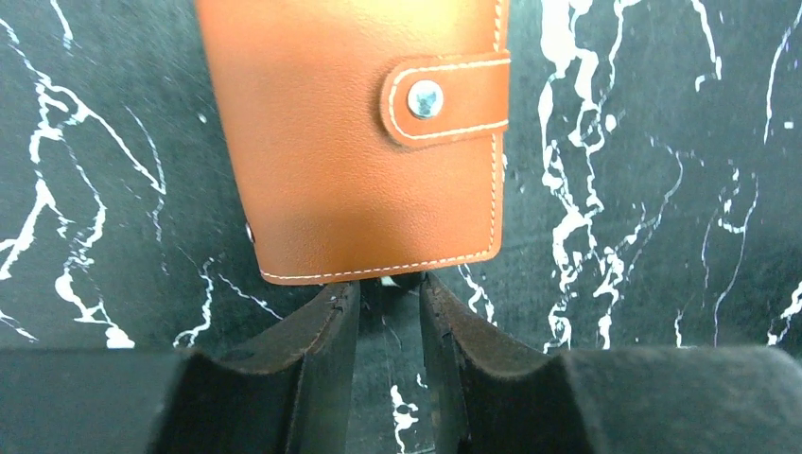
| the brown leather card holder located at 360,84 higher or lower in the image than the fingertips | higher |
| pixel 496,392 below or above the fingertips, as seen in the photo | below |
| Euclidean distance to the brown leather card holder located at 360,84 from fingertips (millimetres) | 72 |
